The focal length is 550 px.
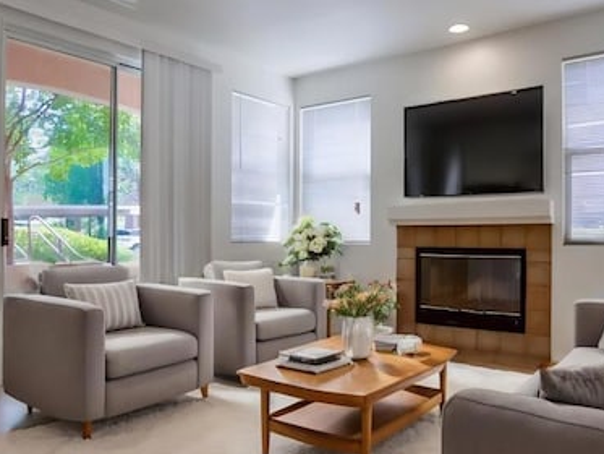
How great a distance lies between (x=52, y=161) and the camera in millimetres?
4082

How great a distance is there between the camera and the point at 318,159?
6043 mm

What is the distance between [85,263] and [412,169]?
3063mm

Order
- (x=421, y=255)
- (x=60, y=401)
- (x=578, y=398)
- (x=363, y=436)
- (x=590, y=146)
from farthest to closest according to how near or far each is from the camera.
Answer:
(x=421, y=255), (x=590, y=146), (x=60, y=401), (x=363, y=436), (x=578, y=398)

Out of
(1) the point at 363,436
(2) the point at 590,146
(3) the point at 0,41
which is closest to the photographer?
(1) the point at 363,436

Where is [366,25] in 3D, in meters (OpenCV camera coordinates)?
(0.54, -1.67, 4.59)

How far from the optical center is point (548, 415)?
1277 mm

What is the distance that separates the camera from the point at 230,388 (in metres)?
3.63

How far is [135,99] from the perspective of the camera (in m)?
4.61

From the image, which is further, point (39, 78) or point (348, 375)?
point (39, 78)

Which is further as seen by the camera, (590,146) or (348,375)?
(590,146)

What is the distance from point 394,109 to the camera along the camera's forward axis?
5.42 meters

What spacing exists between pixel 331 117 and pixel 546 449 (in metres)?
5.00

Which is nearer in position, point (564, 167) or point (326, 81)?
point (564, 167)

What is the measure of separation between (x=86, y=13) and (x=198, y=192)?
1664 millimetres

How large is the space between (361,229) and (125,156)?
96.1 inches

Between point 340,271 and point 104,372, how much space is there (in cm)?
337

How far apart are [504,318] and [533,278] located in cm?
43

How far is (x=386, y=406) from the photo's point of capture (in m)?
2.80

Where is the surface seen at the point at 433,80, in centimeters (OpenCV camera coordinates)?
(123, -137, 518)

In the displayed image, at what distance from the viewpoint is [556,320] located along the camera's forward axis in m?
4.44

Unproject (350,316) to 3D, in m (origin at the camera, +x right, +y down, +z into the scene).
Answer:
(0.25, 0.47, 2.87)

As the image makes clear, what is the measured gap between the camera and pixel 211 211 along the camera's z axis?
5.11 meters
